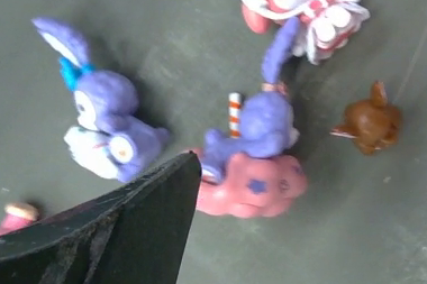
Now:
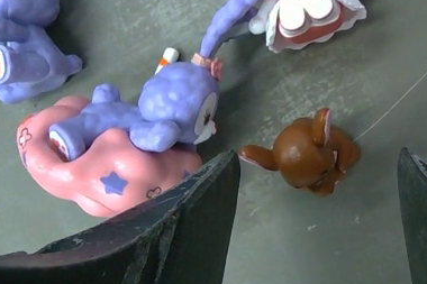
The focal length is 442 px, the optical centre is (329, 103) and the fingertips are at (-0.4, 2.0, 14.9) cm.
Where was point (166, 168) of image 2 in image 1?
[281, 166]
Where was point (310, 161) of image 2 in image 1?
[379, 120]
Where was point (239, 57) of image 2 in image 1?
[287, 80]
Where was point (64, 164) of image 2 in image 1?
[218, 187]
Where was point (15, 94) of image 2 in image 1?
[138, 168]
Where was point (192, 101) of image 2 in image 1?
[282, 113]
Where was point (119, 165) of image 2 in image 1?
[253, 173]
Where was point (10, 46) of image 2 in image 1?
[123, 134]
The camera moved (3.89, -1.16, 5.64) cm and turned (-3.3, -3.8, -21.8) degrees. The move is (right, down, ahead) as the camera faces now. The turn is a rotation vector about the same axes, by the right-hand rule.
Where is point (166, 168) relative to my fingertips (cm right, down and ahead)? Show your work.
In image 1: (281, 166)
Lens distortion: small
Without the rotation = (281, 166) rotated by (3.3, 3.8, 21.8) degrees = (295, 124)
Parallax in x = 295 - 166 = 129 px
Pixels from centre = 295 - 329 = -34 px
Depth = (focal length · move right - pixels from centre · move ahead) / parallax = (442 · 3.89 - (-34) · 5.64) / 129 = (1719.38 - (-191.76)) / 129 = 1911.14 / 129 = 14.8 cm
Right of the camera = (x - centre x) · depth / focal length = (166 - 329) · 14.8 / 442 = -5.5 cm
Down from the camera = (y - centre y) · depth / focal length = (168 - 103) · 14.8 / 442 = 2.2 cm
From the fingertips = (right, down, depth) - fingertips = (-5.5, 2.2, 14.8) - (-0.4, 2.0, 14.9) = (-5.1, 0.2, -0.1) cm
Would closing now pinch that exact spot? no
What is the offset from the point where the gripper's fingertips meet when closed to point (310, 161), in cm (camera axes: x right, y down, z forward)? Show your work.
In image 1: (379, 120)
Lens distortion: small
Without the rotation = (379, 120) rotated by (3.3, 3.8, 21.8) degrees = (403, 118)
Parallax in x = 403 - 310 = 93 px
Pixels from centre = 403 - 329 = 74 px
Depth = (focal length · move right - pixels from centre · move ahead) / parallax = (442 · 3.89 - 74 · 5.64) / 93 = (1719.38 - 417.36) / 93 = 1302.02 / 93 = 14.0 cm
Right of the camera = (x - centre x) · depth / focal length = (310 - 329) · 14.0 / 442 = -0.6 cm
Down from the camera = (y - centre y) · depth / focal length = (161 - 103) · 14.0 / 442 = 1.8 cm
From the fingertips = (right, down, depth) - fingertips = (-0.6, 1.8, 14.0) - (-0.4, 2.0, 14.9) = (-0.2, -0.2, -0.9) cm
Would closing now pinch that exact spot? yes
